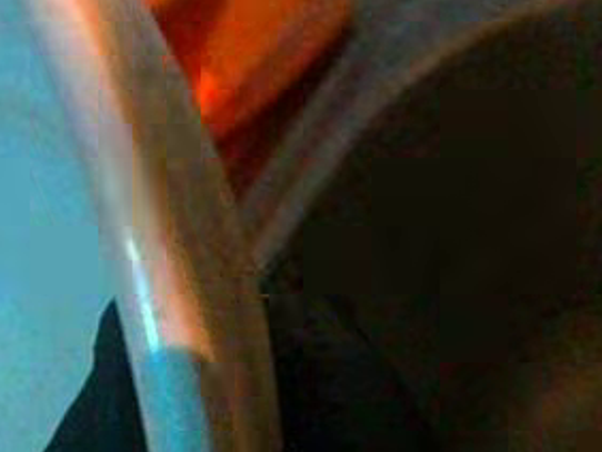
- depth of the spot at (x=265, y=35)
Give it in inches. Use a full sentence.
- The distance from the camera to the spot at (x=265, y=35) is 12.2 inches.
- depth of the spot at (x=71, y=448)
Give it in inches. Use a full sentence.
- The distance from the camera to the spot at (x=71, y=448) is 2.6 inches.
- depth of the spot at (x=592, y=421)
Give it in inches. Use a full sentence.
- The distance from the camera to the spot at (x=592, y=421) is 14.1 inches.
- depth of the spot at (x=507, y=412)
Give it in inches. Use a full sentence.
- The distance from the camera to the spot at (x=507, y=412) is 13.8 inches.
